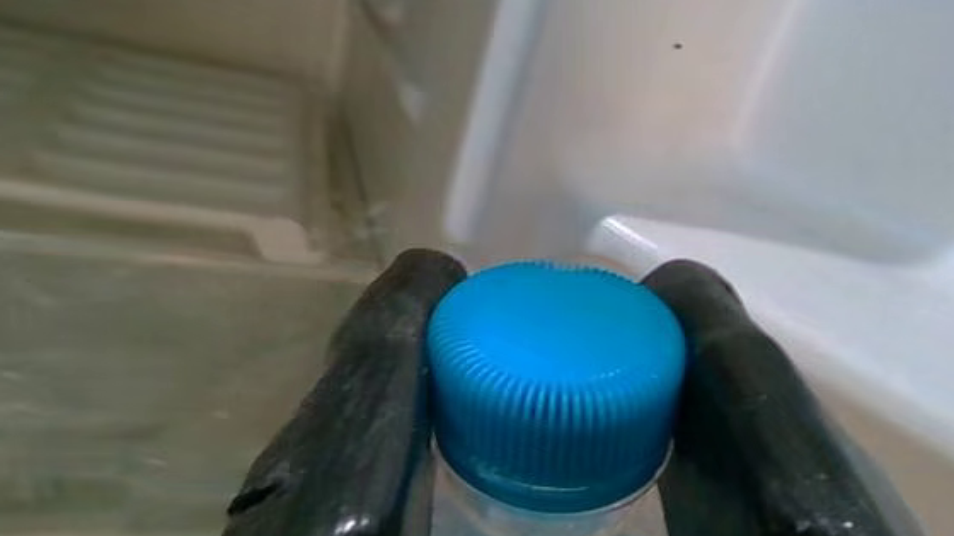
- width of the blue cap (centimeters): 2.6
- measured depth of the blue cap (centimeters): 7.3
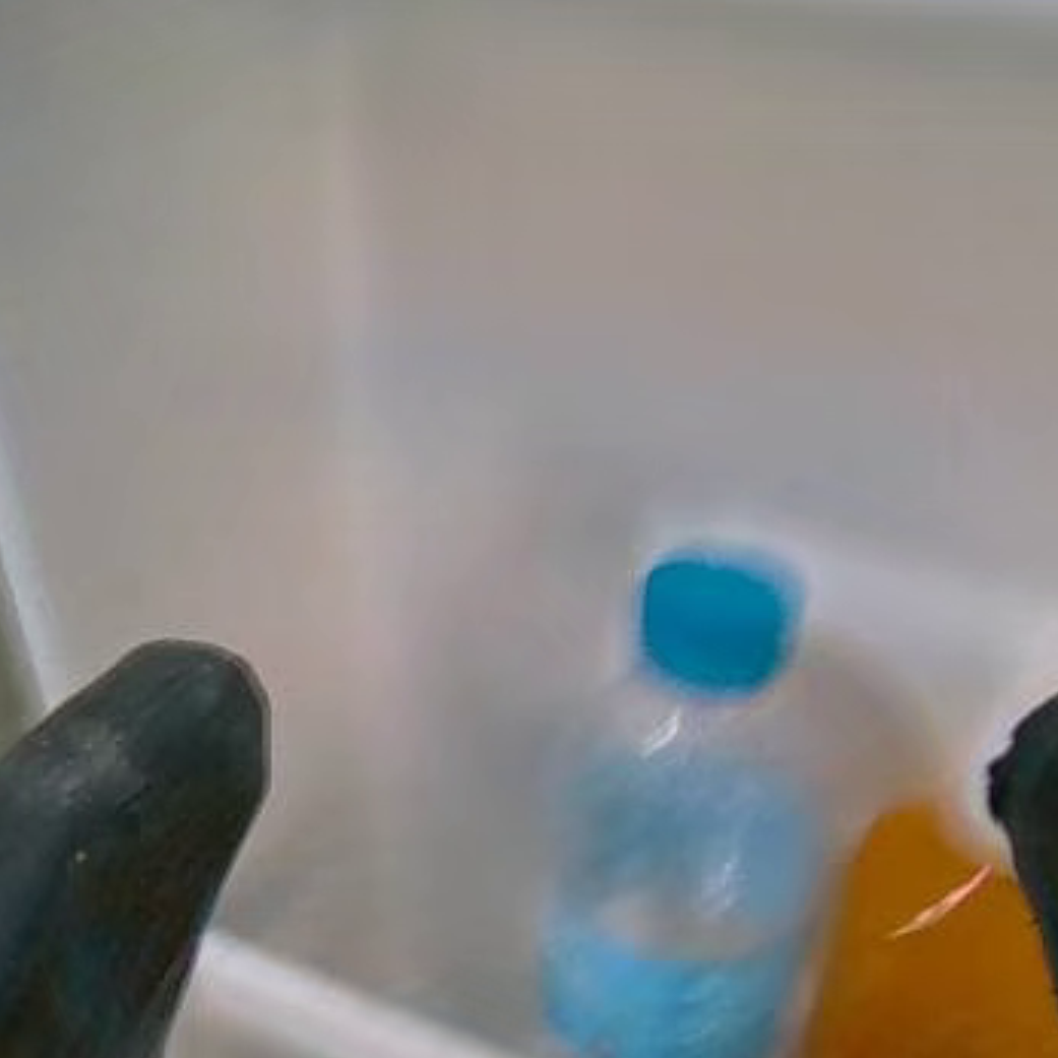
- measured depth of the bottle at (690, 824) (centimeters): 22.3
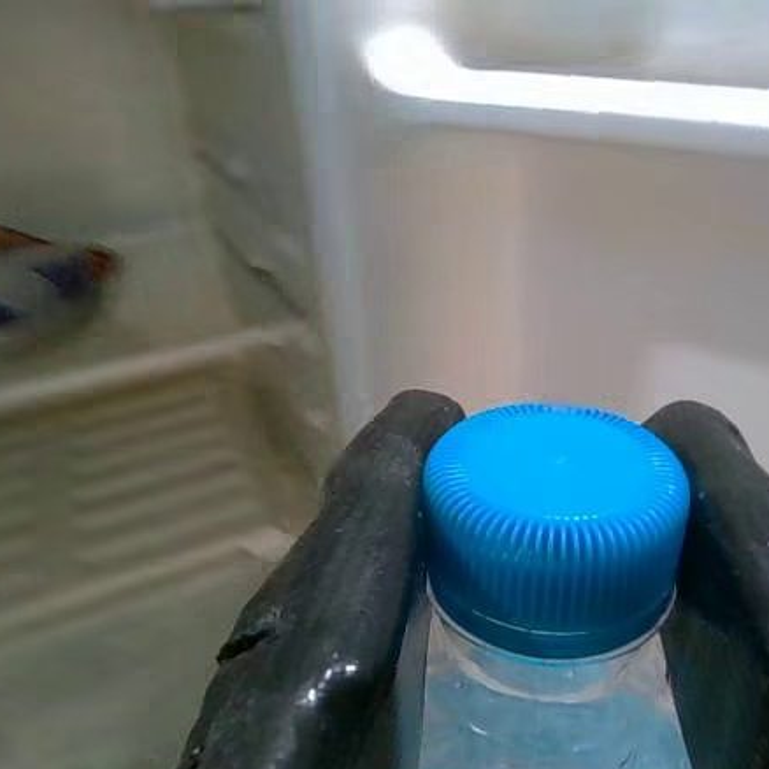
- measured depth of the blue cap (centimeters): 7.2
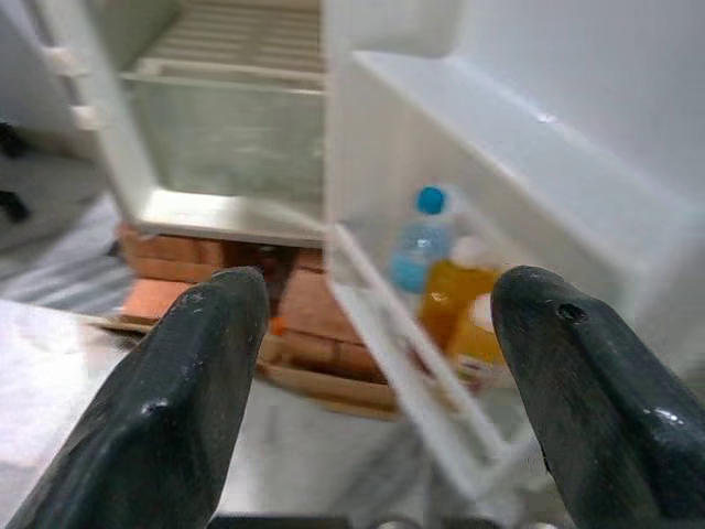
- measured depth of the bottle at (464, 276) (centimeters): 40.3
